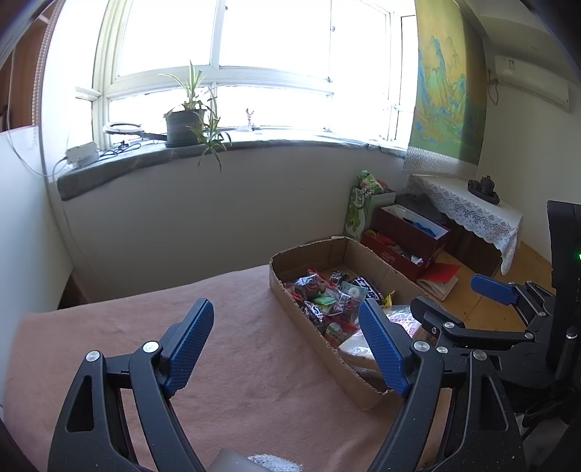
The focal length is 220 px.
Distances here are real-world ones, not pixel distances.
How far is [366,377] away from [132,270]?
0.773 m

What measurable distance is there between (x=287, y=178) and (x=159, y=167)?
1.450 feet

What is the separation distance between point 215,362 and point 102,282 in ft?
2.216

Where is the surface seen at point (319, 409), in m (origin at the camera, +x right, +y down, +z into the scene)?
(0.037, 0.191, 0.198)

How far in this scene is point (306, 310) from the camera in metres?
0.255

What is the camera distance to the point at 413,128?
90.2 centimetres

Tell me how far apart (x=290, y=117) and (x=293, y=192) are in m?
0.907

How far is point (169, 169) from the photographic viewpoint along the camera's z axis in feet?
1.895

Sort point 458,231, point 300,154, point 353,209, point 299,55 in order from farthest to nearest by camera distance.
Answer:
1. point 299,55
2. point 458,231
3. point 353,209
4. point 300,154

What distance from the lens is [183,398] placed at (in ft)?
0.642

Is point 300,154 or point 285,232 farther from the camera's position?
point 285,232

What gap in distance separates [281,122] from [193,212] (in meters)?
1.068

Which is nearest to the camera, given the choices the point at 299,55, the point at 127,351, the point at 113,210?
the point at 127,351

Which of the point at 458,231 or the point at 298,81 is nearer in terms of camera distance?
the point at 458,231

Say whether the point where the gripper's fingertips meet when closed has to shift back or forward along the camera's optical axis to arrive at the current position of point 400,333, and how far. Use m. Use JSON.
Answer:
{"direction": "back", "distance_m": 0.049}

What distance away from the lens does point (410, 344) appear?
74mm

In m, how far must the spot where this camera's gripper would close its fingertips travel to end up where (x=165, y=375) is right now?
0.083

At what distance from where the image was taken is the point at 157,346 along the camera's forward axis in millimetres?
71

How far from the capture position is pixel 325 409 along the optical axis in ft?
0.651

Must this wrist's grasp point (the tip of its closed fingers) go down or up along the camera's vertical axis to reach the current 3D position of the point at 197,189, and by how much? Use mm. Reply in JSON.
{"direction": "up", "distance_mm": 196}

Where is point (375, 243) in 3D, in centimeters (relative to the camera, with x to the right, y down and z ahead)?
(37.1, 1.0, 88.1)

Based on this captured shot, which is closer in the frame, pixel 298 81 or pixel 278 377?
pixel 278 377

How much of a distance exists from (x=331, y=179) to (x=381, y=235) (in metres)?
0.323

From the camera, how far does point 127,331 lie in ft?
0.849

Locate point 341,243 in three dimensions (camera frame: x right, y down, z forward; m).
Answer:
(0.103, 0.004, 0.407)

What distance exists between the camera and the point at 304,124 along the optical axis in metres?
1.496

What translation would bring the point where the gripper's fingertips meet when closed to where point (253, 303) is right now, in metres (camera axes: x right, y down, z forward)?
(-0.052, 0.064, 0.210)
